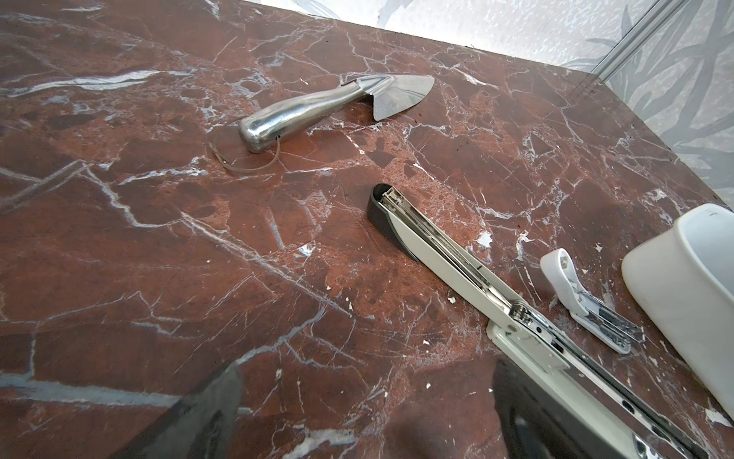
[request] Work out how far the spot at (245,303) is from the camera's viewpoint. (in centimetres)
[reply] 16.9 centimetres
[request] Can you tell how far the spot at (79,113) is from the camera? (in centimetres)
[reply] 20.3 centimetres
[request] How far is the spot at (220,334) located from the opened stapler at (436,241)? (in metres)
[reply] 0.162 metres
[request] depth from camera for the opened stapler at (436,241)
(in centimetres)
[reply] 20.7 centimetres
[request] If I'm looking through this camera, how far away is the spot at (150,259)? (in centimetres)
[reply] 16.6 centimetres
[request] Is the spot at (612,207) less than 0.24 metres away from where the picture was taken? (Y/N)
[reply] N
